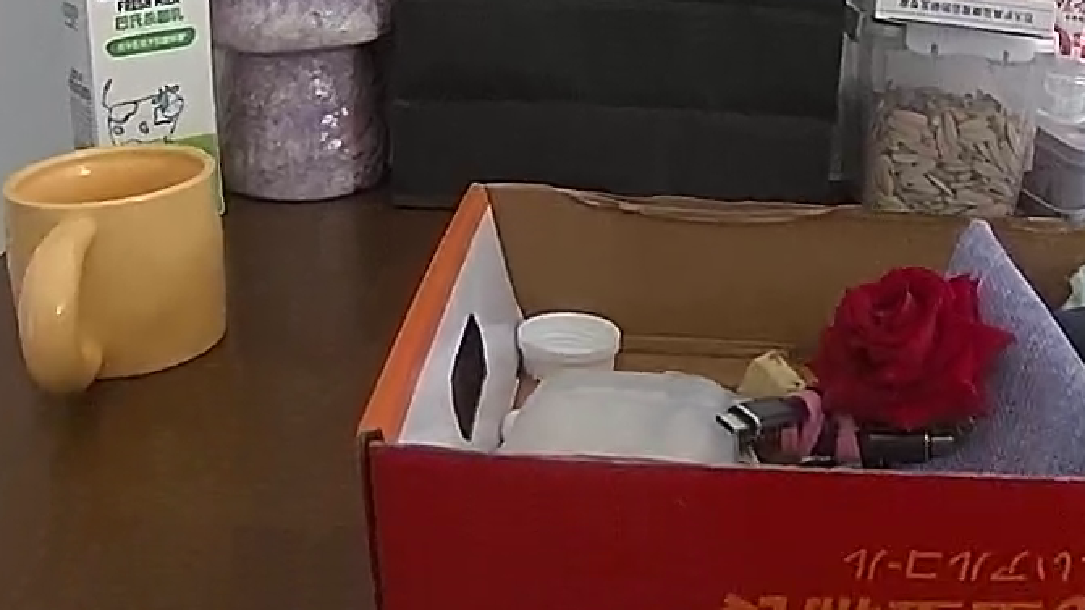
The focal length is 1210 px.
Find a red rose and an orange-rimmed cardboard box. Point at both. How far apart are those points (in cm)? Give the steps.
Red rose: pixel (904, 356), depth ≈ 35.3 cm
Orange-rimmed cardboard box: pixel (526, 568), depth ≈ 29.2 cm
Offset across the image ≈ 11.8 cm
Depth offset = 35.3 − 29.2 = 6.1 cm
Distance = √(offset across the image² + depth offset²) = √(11.8² + 6.1²) = 13.3 cm
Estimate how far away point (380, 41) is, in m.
0.681
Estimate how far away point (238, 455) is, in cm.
41.3
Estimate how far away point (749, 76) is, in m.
0.664
